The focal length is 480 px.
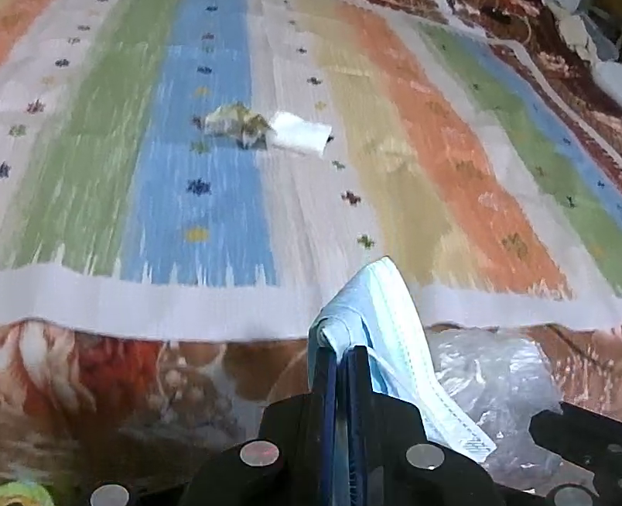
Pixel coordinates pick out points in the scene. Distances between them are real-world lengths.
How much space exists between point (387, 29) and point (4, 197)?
80.8cm

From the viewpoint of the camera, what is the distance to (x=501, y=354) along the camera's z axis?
210 millimetres

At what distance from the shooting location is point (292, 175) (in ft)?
1.498

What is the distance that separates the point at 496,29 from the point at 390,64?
58.9 centimetres

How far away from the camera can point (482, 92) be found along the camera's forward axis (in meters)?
0.786

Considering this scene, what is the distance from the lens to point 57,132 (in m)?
0.413

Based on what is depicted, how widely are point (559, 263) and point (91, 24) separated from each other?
713 millimetres

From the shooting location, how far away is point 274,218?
406 mm

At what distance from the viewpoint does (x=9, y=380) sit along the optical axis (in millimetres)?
262

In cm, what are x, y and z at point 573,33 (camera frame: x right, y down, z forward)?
(78.5, -66.5, 116.6)

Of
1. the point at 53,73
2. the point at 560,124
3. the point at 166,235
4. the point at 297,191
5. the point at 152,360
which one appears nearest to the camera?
the point at 152,360

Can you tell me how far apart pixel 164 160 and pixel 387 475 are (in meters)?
0.403

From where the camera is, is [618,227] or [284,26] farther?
[284,26]

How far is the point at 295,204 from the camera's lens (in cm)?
42.5

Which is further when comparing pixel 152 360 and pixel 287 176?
pixel 287 176

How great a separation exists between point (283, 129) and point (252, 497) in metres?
0.452

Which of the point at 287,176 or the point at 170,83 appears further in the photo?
the point at 170,83

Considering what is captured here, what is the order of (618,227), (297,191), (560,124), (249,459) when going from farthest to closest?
(560,124) → (618,227) → (297,191) → (249,459)

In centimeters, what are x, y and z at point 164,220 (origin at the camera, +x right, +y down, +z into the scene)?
(-11.9, -2.6, 37.3)

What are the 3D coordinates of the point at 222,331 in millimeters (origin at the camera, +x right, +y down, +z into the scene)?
(-61, 53, 318)

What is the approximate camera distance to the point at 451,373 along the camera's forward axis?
0.190 meters

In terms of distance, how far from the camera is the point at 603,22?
118.4 centimetres

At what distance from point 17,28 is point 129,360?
22.60 inches
